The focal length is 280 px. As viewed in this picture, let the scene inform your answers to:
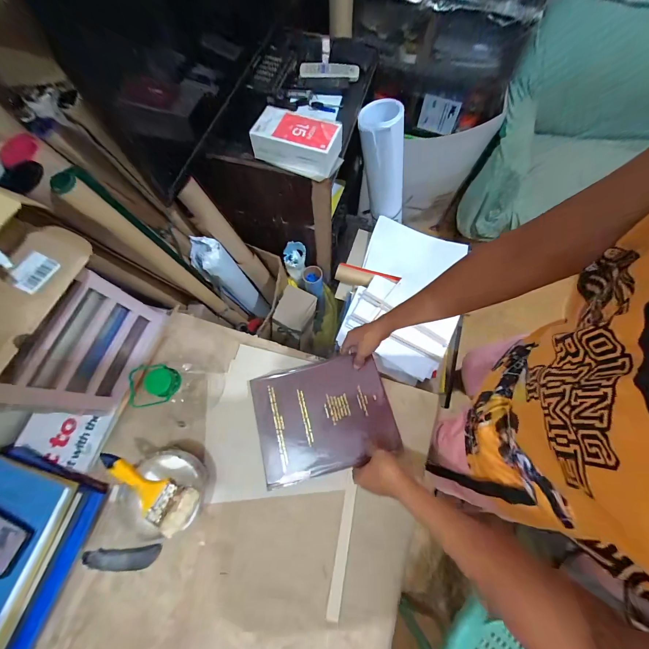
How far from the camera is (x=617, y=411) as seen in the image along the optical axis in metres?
0.206

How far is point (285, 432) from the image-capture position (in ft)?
1.918

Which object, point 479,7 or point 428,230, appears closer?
point 479,7

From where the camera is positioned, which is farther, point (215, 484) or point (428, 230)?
point (428, 230)

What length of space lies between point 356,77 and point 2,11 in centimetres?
69.3

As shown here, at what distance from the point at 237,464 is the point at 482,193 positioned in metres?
1.490

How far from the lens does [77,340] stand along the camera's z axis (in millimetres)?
523

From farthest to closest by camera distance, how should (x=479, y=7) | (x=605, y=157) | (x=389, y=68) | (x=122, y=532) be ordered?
(x=605, y=157) → (x=389, y=68) → (x=479, y=7) → (x=122, y=532)

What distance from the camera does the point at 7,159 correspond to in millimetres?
424

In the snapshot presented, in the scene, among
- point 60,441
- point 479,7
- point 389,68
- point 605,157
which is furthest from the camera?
point 605,157

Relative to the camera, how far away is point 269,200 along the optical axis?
2.500 feet

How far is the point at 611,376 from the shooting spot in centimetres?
22.5

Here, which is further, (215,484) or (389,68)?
(389,68)

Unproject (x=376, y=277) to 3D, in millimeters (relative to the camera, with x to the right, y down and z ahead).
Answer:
(176, -157, 949)

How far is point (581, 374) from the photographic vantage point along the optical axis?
0.866 ft

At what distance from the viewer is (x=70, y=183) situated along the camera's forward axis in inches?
15.28

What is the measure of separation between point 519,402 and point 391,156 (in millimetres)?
792

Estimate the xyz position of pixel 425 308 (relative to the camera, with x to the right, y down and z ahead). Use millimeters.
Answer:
(170, -27, 472)

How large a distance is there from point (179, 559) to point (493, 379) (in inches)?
27.40

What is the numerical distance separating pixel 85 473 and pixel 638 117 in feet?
7.377

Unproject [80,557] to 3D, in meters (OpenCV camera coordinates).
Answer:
(-0.473, 0.452, 0.546)

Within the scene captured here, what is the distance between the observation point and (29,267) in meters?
0.355

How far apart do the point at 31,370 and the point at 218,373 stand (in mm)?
303
